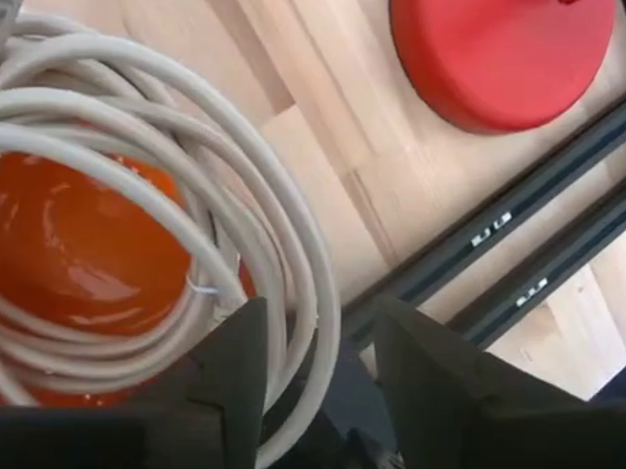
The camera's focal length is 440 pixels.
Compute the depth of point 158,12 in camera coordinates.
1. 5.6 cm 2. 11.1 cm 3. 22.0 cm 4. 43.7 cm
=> 3
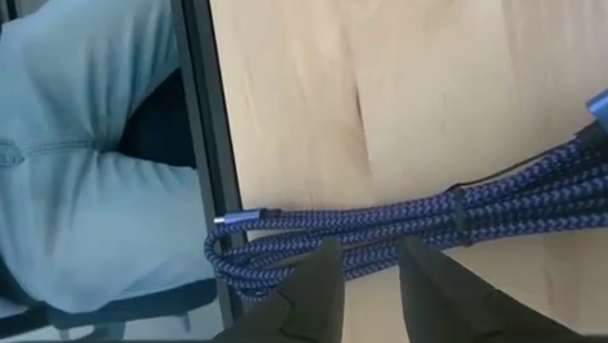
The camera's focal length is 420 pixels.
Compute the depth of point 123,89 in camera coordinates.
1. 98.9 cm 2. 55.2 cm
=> 2
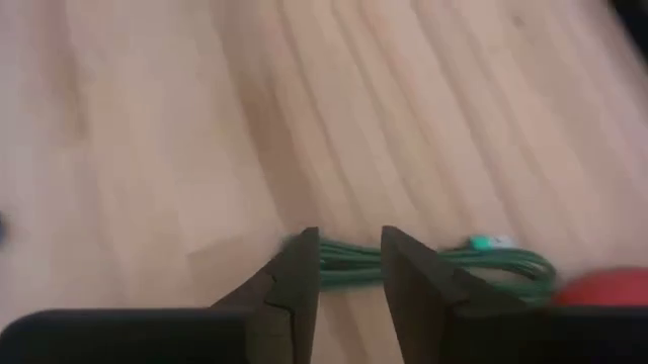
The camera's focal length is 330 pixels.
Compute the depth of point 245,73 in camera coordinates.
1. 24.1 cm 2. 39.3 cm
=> 1
